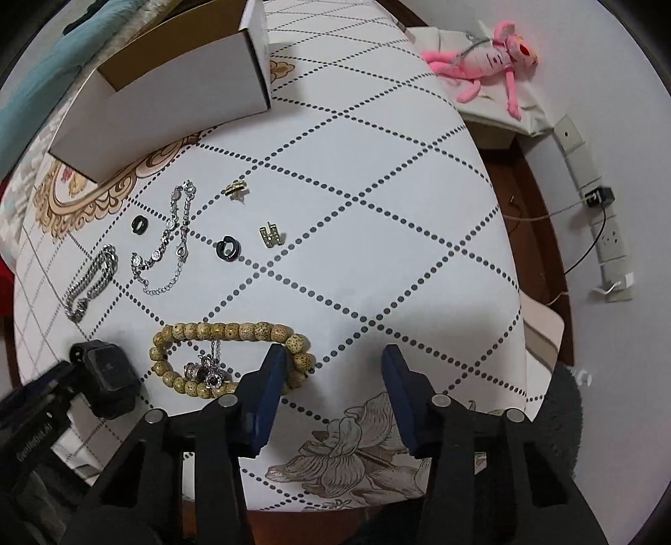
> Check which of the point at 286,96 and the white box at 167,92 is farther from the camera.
point at 286,96
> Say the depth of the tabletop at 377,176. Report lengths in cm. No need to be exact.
14
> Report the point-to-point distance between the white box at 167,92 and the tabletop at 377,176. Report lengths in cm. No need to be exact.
14
